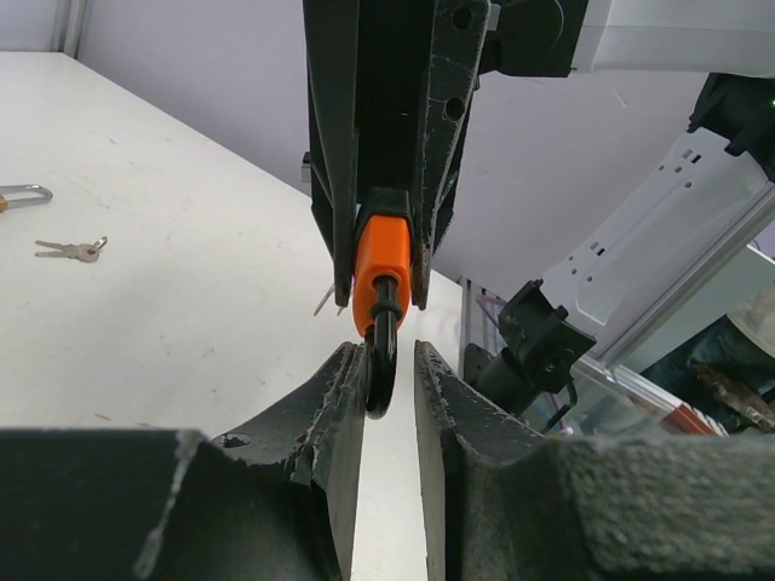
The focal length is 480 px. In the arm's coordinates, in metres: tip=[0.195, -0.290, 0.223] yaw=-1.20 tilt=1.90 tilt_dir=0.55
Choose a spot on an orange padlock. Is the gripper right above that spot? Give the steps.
Orange padlock: at (383, 260)
Where the gripper would land: (388, 352)
Error right in the image ≈ -0.012 m
Error up in the image ≈ 0.023 m
Image right, in the arm's axes = (cos(yaw), sin(yaw)) = (cos(-1.20), sin(-1.20)) = (0.362, -0.932)
Image up, in the arm's axes = (-sin(yaw), cos(yaw)) = (0.932, 0.362)
Move = error right · image right + error up · image up = -0.012 · (0.362, -0.932) + 0.023 · (0.932, 0.362) = (0.017, 0.020) m
Target = tip + move = (0.195, -0.290) + (0.017, 0.020) = (0.212, -0.270) m
Length of the move = √(0.017² + 0.020²) = 0.026 m
Lined up (within 0.02 m)? 0.026 ≥ 0.02, so no
